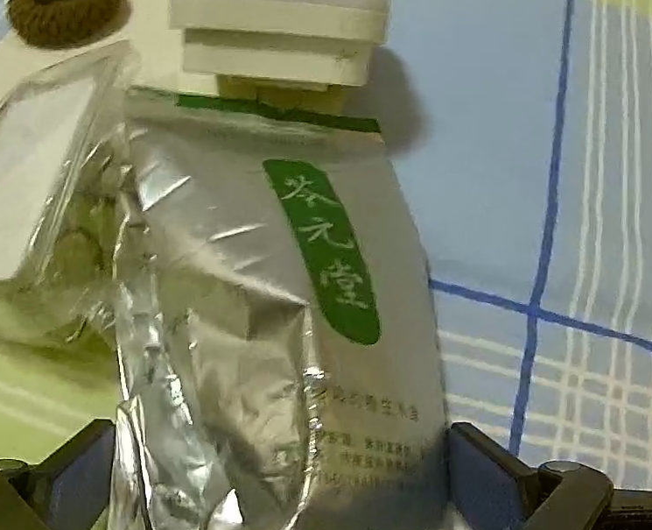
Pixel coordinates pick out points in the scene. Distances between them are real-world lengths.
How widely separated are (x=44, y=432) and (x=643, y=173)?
214 mm

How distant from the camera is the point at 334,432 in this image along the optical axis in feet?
0.358

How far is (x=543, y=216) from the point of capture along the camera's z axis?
0.204 meters

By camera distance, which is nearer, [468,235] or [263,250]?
[263,250]

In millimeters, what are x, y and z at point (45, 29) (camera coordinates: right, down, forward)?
(-110, -94, 231)

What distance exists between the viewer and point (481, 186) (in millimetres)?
209

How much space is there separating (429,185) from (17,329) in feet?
0.430

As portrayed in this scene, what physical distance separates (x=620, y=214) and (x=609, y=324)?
44 mm

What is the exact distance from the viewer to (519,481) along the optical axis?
9.5cm

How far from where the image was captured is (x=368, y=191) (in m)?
0.163

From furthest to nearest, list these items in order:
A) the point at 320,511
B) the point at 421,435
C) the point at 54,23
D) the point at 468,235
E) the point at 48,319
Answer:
the point at 54,23
the point at 468,235
the point at 48,319
the point at 421,435
the point at 320,511

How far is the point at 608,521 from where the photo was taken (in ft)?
0.265

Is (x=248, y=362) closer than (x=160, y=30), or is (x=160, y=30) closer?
(x=248, y=362)

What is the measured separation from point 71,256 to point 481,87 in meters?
0.160

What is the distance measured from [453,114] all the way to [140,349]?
146 millimetres

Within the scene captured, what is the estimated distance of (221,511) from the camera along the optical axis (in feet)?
0.346

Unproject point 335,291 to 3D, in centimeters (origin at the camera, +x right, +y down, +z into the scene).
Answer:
(0.2, 0.5, 12.7)

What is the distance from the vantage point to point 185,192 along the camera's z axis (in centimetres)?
14.3

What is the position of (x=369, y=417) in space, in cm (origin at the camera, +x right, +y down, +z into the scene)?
(0.8, 2.7, 11.5)

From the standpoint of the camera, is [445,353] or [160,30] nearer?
[445,353]

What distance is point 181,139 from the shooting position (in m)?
0.149

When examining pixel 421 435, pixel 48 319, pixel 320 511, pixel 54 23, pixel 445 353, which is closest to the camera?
pixel 320 511

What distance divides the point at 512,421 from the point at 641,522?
0.090 meters
